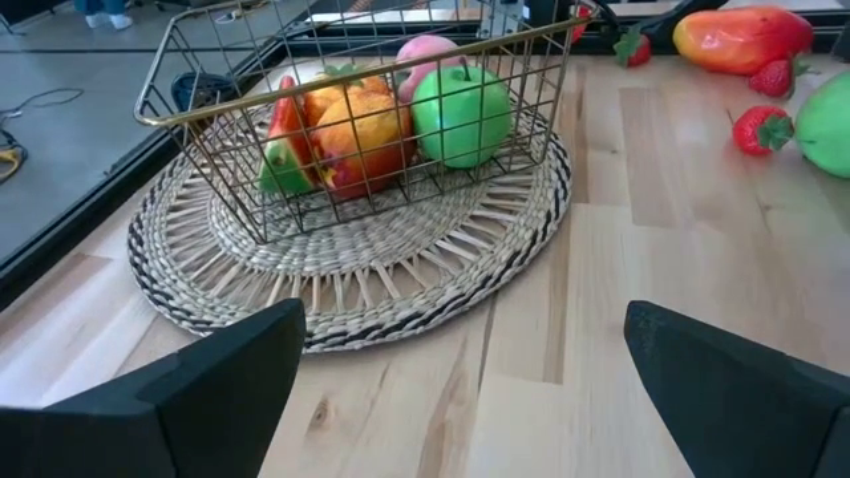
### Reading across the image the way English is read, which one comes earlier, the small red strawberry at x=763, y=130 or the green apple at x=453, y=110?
the green apple

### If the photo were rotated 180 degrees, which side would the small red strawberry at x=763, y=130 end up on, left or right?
left

